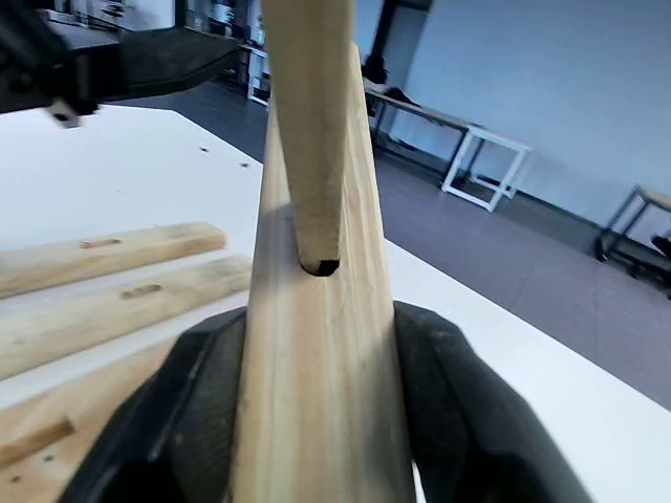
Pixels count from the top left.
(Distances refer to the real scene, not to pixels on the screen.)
How far is it from the spot at pixel (163,282) over to the spot at pixel (163,321)? A rough figure will do. Reply in plain English.
Answer: The actual distance between the spot at pixel (163,282) and the spot at pixel (163,321) is close to 44 mm.
Give me the depth of the spot at pixel (163,282). A rough figure will do. Reply in plain English.
Answer: The spot at pixel (163,282) sits 272 mm from the camera.
How far into the scene is the spot at pixel (163,321), counting from the camera? A rough figure will do. Reply in plain English.
Answer: The spot at pixel (163,321) appears at a camera distance of 243 mm.
How much distance separates the camera from the spot at pixel (371,412)? A rough figure will do. Reply in plain English.
Answer: From the lens, the spot at pixel (371,412) is about 74 mm away.
How much depth separates the spot at pixel (389,472) from the spot at pixel (276,188)? A rough figure will do. Reply in plain English.
Answer: How much farther the spot at pixel (276,188) is than the spot at pixel (389,472) from the camera: 48 mm.
